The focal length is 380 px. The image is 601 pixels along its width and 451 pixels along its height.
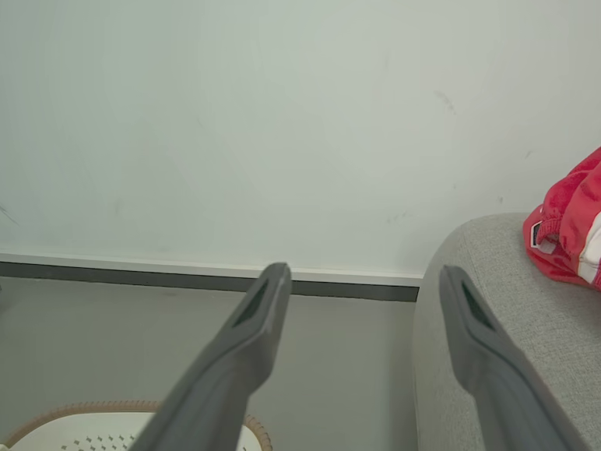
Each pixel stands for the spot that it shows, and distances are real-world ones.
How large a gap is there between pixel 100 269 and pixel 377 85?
72.8cm

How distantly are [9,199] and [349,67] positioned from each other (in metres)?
0.763

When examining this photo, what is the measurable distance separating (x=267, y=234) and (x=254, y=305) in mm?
719

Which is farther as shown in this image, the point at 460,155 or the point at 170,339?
the point at 170,339

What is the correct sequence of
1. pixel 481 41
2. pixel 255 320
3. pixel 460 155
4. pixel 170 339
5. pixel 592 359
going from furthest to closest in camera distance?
pixel 170 339 > pixel 460 155 > pixel 481 41 > pixel 592 359 > pixel 255 320

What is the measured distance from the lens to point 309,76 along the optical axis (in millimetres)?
651

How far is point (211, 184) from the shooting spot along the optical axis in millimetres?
783

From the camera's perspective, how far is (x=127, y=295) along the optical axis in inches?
35.80

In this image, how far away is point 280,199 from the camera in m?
0.770

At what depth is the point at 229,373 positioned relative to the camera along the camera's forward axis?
76mm

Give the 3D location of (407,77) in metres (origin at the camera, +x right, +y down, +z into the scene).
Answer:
(0.174, -0.243, 0.616)

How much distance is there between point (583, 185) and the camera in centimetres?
29.4

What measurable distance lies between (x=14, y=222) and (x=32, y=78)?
33.8 cm

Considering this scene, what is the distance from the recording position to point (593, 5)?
505 millimetres

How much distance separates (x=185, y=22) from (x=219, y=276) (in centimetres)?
48.5

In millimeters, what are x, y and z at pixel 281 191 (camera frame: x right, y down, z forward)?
(-36, -66, 761)

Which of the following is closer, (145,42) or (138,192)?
(145,42)

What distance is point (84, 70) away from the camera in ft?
2.388

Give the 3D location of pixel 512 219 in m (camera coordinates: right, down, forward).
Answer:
(0.257, -0.009, 0.428)

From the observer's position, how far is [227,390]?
0.073m

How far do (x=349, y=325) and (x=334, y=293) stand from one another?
3.82 inches

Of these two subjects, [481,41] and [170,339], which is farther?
[170,339]

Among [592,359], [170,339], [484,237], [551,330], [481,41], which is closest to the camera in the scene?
[592,359]
